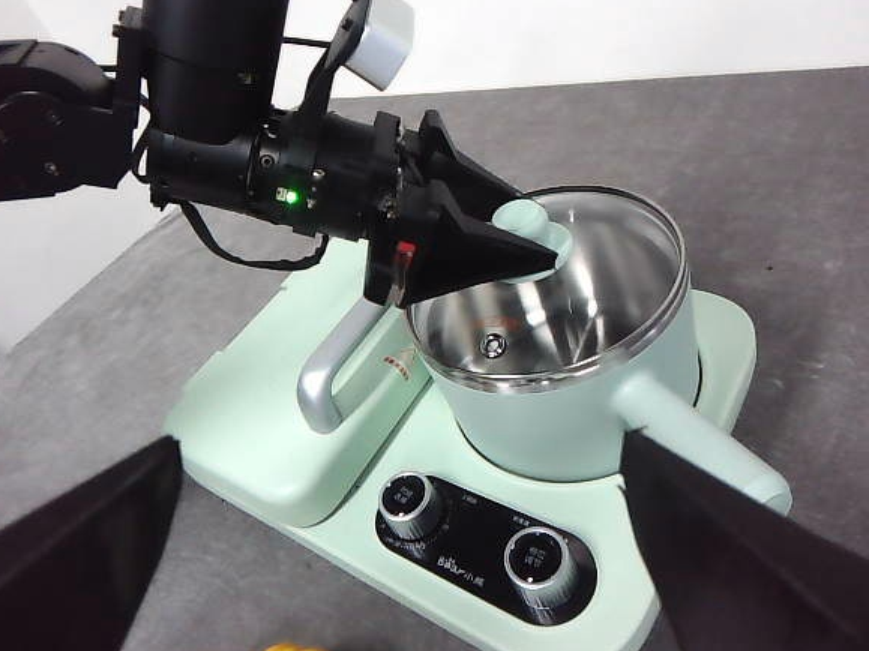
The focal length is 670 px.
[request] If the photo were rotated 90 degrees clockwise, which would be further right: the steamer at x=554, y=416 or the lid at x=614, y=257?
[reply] the lid
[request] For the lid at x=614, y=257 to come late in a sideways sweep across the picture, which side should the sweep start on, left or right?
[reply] left
